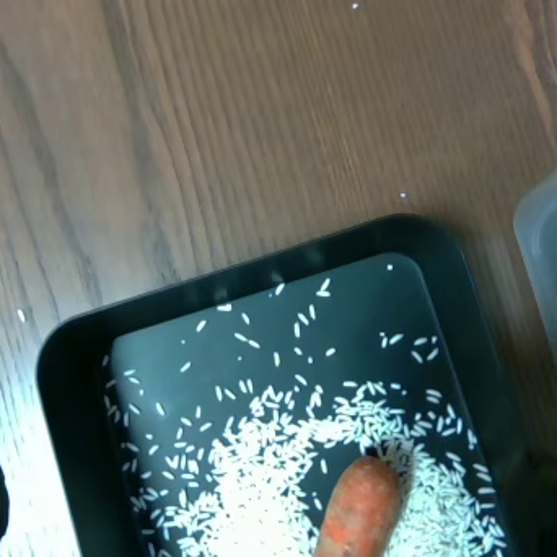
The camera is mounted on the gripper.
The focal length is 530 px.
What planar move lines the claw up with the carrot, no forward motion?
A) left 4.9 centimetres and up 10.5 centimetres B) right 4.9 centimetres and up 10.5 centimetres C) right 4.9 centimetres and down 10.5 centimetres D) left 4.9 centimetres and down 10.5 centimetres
C)
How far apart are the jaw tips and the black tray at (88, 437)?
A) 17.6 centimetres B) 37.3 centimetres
A)
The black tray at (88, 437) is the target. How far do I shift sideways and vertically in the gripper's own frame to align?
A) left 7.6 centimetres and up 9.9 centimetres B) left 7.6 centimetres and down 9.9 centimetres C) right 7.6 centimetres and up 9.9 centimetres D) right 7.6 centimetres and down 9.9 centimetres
B)
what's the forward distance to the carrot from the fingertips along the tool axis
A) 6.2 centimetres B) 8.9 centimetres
B)
